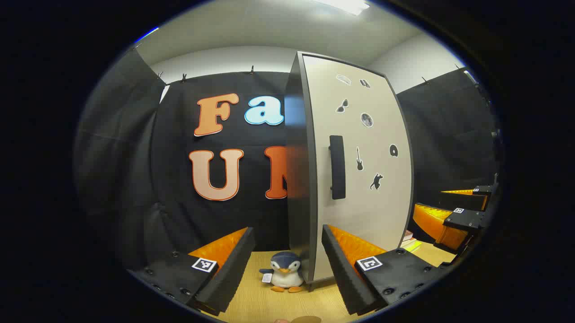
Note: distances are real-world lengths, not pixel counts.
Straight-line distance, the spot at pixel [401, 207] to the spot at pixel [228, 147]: 81.9 cm.
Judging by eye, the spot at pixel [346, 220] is 31.7 cm from the camera.
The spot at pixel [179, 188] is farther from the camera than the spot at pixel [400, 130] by 29.7 cm.
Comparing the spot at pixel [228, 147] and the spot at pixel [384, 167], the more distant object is the spot at pixel [228, 147].
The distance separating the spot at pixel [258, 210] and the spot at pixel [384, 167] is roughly 61.1 cm.
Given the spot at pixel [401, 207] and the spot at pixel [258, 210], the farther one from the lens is the spot at pixel [258, 210].
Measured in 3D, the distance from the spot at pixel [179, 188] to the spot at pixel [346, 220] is 85.3 cm.
